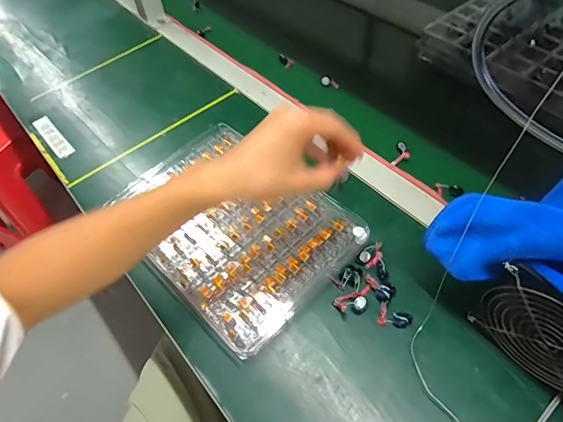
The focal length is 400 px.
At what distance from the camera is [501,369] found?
37.4 cm

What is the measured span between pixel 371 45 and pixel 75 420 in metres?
1.443

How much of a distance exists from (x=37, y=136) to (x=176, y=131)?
0.225 metres

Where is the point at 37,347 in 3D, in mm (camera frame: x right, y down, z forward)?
(-687, 384, 1122)

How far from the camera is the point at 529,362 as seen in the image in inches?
14.21

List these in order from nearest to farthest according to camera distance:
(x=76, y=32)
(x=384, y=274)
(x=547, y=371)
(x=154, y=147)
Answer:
(x=547, y=371)
(x=384, y=274)
(x=154, y=147)
(x=76, y=32)

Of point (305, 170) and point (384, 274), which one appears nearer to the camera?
point (305, 170)

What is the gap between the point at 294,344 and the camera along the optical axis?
401 mm

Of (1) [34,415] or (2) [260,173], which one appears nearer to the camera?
(2) [260,173]

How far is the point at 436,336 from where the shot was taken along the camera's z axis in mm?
395

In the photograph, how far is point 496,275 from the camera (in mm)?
329

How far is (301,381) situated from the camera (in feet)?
1.245

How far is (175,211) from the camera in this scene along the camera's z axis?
1.130ft

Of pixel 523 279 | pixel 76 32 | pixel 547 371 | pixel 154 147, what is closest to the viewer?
pixel 523 279

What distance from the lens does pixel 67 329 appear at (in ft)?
3.834

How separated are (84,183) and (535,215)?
1.795 feet

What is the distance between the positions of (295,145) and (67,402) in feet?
3.795

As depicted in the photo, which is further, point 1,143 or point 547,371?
point 1,143

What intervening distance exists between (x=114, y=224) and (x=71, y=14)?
75.6cm

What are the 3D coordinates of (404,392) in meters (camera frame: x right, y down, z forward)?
(0.114, 0.169, 0.370)

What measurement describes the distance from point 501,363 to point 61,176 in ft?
1.982

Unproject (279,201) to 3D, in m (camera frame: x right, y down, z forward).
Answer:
(-0.003, -0.011, 0.478)

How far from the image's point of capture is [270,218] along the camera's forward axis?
18.29 inches
